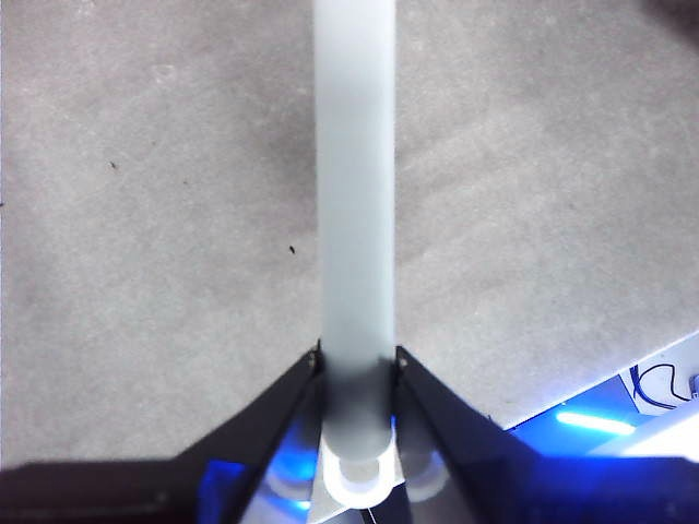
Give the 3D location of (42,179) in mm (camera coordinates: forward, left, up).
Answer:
(311, 197, 52)

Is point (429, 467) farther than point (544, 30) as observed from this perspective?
No

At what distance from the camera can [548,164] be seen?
318mm

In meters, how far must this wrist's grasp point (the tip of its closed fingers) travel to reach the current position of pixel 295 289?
0.17

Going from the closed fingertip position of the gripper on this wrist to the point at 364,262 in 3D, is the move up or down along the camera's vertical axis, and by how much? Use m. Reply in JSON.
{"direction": "up", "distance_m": 0.027}

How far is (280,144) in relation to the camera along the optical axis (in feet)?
1.04

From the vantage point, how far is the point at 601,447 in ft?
1.02

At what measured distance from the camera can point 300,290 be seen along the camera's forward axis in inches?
11.93

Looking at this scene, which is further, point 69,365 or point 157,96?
point 157,96

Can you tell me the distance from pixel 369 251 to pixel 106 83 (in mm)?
292

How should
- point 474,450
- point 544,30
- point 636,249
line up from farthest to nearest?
1. point 544,30
2. point 636,249
3. point 474,450

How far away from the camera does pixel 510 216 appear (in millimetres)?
312

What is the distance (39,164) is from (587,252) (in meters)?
0.35

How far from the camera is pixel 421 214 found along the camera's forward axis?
31.2 cm

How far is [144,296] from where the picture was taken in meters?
0.30

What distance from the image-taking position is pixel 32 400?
0.29 meters

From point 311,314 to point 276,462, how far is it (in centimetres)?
21.8

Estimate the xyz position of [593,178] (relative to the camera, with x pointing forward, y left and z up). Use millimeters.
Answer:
(317, -150, 54)

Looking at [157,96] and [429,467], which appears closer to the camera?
[429,467]

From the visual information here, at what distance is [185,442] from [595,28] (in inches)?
14.59

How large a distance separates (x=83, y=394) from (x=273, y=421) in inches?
9.93

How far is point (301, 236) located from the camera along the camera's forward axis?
0.31m

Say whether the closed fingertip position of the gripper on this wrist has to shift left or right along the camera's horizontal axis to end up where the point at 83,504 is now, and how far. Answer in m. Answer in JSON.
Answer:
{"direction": "left", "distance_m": 0.028}

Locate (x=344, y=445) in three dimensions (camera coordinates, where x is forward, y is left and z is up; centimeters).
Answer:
(11.9, 0.3, -4.4)

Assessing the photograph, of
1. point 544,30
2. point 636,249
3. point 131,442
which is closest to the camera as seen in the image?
point 131,442

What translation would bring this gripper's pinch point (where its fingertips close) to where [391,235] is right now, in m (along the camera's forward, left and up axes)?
(-0.021, -0.008, 0.033)

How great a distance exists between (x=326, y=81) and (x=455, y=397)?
2.81 inches
